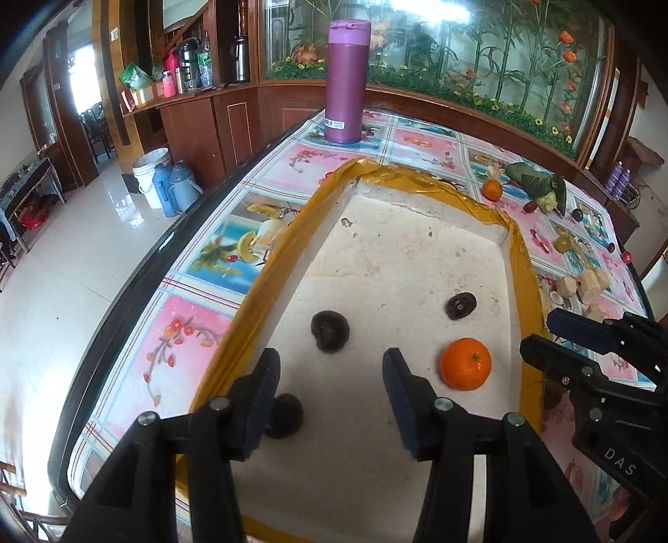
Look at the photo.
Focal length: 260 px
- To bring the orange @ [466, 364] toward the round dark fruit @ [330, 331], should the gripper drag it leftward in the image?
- Yes.
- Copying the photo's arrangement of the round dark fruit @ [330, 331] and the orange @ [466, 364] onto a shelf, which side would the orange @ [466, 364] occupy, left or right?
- Right.
